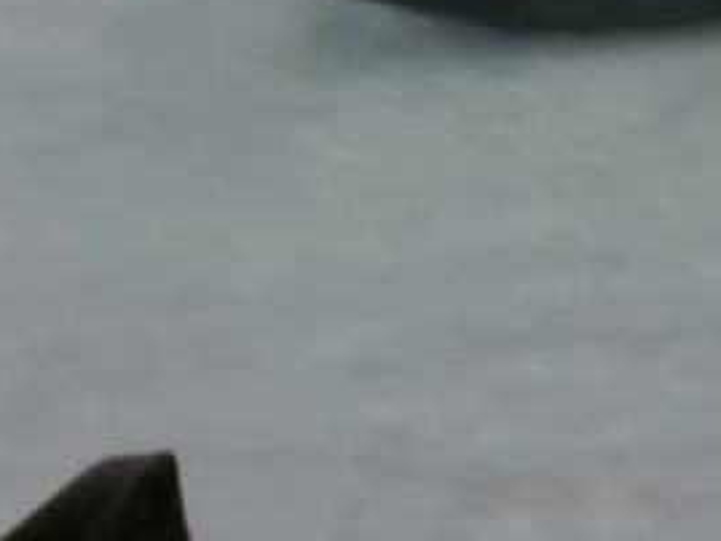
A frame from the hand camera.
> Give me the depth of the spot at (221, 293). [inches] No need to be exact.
Approximately 19 inches
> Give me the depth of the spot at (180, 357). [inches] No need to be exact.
Approximately 19 inches
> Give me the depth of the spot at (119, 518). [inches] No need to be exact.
Approximately 4 inches
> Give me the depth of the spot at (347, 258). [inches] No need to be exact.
Approximately 18 inches
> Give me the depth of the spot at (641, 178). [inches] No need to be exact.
Approximately 17 inches
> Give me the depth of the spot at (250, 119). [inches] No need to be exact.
Approximately 19 inches
